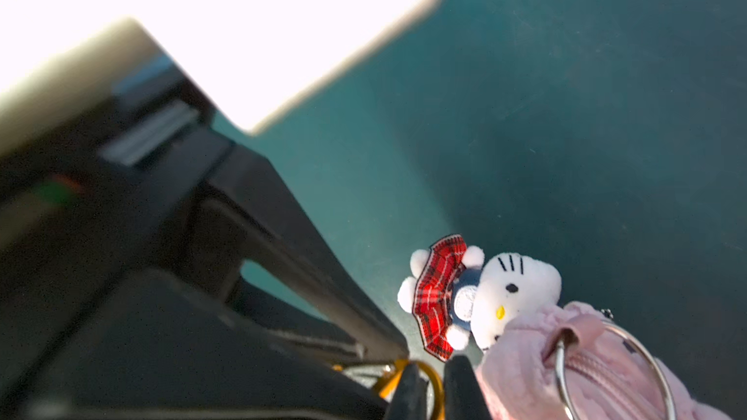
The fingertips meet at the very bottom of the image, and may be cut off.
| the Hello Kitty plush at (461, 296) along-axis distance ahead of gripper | 7.7 cm |
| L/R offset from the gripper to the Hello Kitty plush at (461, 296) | 1.5 cm right |
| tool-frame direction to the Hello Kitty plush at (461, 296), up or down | down |
